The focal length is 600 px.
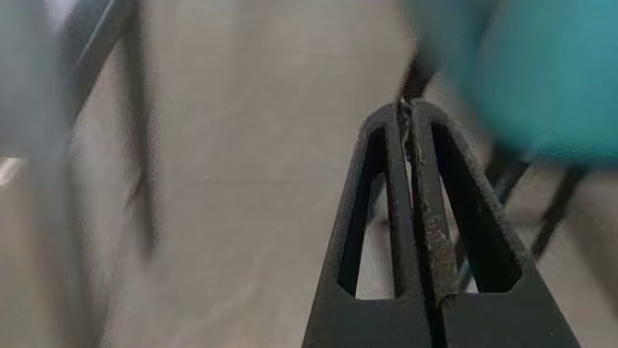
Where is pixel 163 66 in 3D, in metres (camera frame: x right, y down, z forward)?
(-0.390, -0.296, 1.642)

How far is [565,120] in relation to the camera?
0.513 meters

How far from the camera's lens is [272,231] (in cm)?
121.7

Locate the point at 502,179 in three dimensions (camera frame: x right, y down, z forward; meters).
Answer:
(0.203, 0.005, 0.607)

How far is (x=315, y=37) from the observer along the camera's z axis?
187.3 centimetres

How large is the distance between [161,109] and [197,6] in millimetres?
588

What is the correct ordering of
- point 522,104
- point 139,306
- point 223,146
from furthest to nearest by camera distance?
point 223,146 → point 139,306 → point 522,104

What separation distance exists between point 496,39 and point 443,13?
0.447 feet

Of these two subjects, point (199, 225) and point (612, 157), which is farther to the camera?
point (199, 225)

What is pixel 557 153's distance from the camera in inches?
21.54

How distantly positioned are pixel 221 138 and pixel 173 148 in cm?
11.4

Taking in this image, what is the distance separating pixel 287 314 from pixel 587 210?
77.5cm

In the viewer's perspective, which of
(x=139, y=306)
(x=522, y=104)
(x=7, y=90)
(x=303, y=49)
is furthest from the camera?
(x=303, y=49)

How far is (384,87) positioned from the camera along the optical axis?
1.692 metres

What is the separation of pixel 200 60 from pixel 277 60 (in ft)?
0.710

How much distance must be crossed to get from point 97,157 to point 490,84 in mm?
1004

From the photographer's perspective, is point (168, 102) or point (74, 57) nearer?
point (74, 57)

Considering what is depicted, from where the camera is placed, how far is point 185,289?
108.4cm

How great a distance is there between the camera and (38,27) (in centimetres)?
42.2

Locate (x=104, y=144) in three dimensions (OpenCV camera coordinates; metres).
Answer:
(-0.450, -0.068, 1.364)

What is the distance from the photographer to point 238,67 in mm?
1680

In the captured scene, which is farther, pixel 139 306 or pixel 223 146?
pixel 223 146

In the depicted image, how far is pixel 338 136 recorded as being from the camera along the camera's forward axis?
4.872 ft
